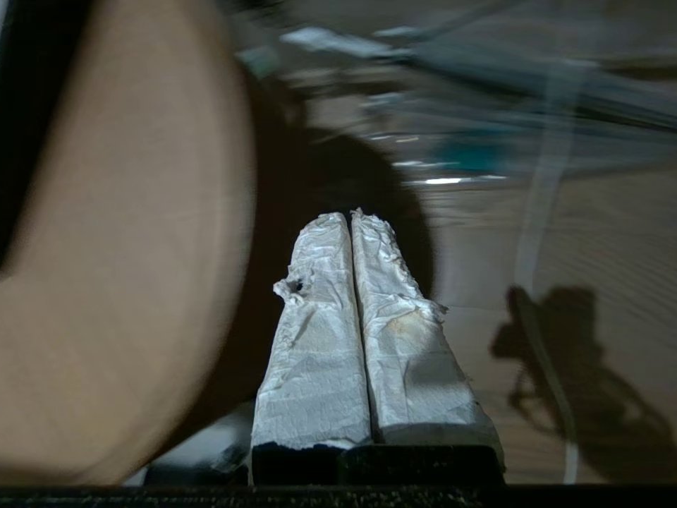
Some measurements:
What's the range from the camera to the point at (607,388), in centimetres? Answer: 75 cm
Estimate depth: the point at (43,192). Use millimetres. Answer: 270 mm
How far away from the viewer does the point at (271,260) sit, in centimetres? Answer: 28 cm
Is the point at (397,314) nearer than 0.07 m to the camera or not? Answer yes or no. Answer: no
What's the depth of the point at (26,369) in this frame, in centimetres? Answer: 27 cm
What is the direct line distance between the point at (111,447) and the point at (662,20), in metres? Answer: 0.74 m
